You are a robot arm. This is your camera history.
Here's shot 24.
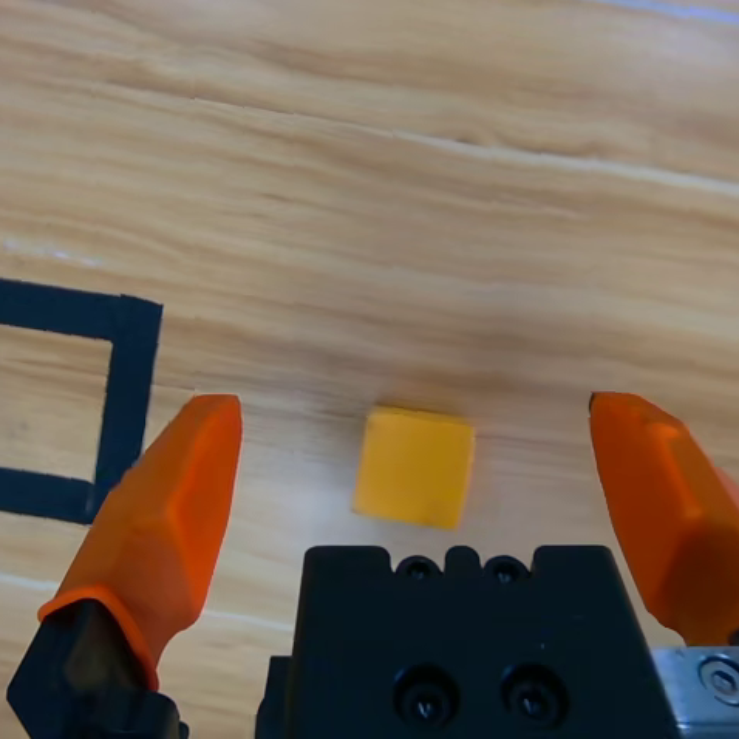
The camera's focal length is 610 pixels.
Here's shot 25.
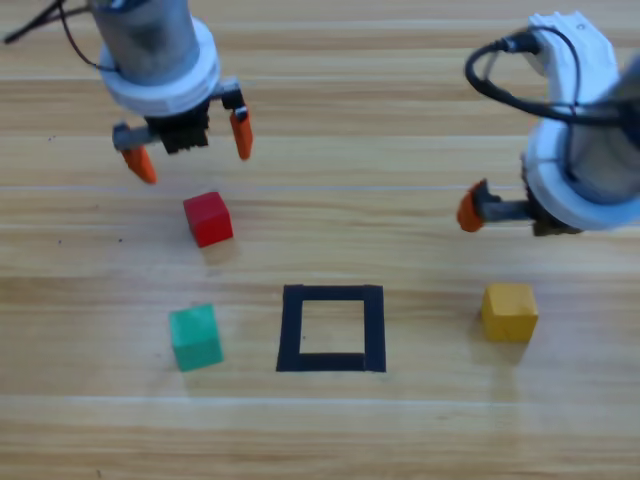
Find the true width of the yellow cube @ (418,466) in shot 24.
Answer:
Edge to edge, the yellow cube @ (418,466) in shot 24 spans 1.8 inches.
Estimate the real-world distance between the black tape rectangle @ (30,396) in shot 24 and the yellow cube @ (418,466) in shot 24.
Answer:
From the black tape rectangle @ (30,396) in shot 24 to the yellow cube @ (418,466) in shot 24 it is 6.7 inches.
